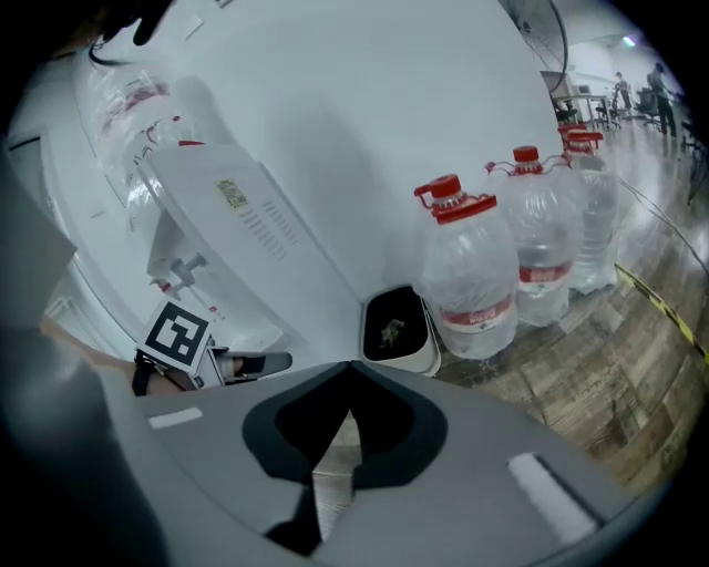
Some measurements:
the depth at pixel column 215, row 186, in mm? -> 226
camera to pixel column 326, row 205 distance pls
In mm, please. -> 450
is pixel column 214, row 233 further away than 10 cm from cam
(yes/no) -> yes
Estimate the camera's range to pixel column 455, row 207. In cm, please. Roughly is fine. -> 24
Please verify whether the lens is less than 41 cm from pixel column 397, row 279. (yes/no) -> no
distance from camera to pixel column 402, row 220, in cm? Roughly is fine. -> 47
